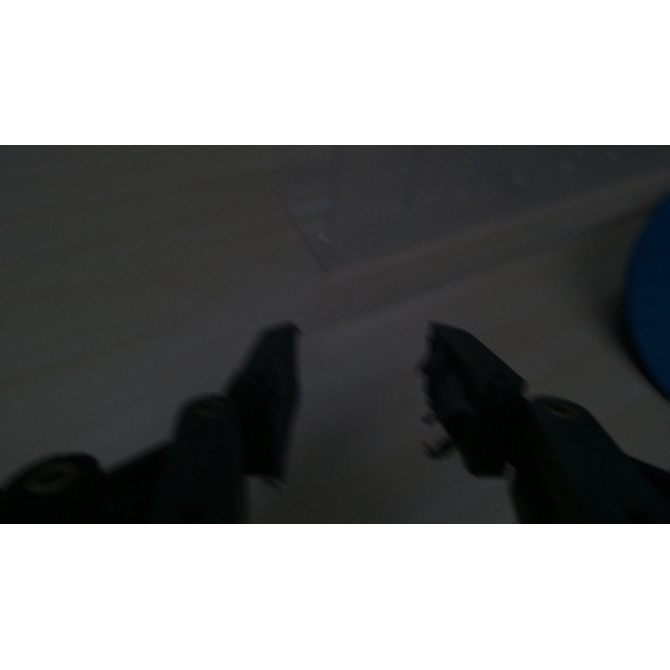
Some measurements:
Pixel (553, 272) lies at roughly 19cm from the camera.
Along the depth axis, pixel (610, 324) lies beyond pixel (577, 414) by 10cm.
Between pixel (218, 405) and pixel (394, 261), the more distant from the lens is pixel (394, 261).
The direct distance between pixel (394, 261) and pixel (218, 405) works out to 14cm.
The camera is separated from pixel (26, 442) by 12cm.
